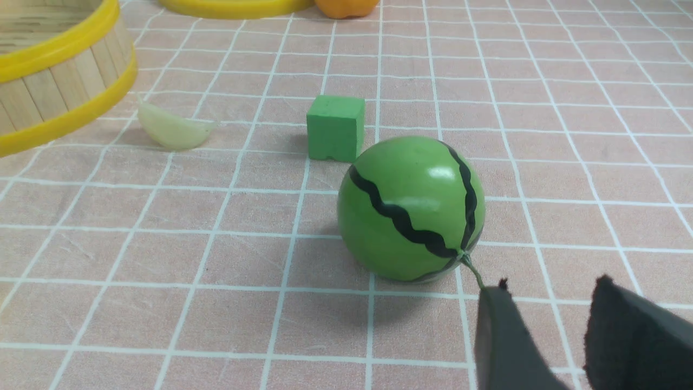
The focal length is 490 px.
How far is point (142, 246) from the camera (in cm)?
29.0
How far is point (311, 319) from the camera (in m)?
0.254
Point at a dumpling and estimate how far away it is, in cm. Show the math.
Location: (173, 130)
Endpoints: (166, 148), (176, 115)
Size in the image = √((176 − 166)² + (148 − 115)²) = 34 px
Real size ≈ 2.5 cm
Distance from the camera = focal length × real size ÷ size in the image = 490 × 2.5 ÷ 34 = 36.0 cm
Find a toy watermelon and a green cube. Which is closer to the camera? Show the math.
Toy watermelon: pixel (411, 208), depth ≈ 22.6 cm
Green cube: pixel (335, 127), depth ≈ 33.0 cm
Compare the depths: 22.6 < 33.0
Answer: toy watermelon
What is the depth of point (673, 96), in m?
0.419
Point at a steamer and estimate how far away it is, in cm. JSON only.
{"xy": [54, 49], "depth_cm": 34.0}
